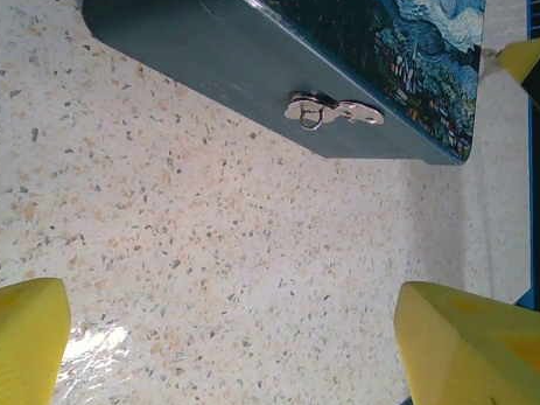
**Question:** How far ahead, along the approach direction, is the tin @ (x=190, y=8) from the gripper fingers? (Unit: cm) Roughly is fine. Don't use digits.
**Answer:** six centimetres

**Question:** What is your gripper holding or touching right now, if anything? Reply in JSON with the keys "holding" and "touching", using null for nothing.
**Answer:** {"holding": null, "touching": null}

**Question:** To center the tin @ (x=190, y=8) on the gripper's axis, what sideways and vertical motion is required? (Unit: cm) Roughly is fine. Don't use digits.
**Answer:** left: one centimetre / up: five centimetres

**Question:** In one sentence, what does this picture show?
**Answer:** It shows a dark blue-grey box with a metal clasp and a swirling painted design, sitting on a pale speckled surface in front of yellow gripper fingers.

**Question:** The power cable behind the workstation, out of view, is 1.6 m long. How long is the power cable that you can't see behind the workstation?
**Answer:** The power cable is 1.6 m long.

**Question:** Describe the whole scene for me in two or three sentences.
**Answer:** A pale surface with small brown and grey speckles fills most of the view, with a bright patch of reflected light at the lower left. At the top is a dark blue-grey box with a silver-coloured clasp on its side and a swirling blue painting on its lid. Yellow gripper fingers show at the lower left and lower right, and another yellow and black piece is at the upper right edge.

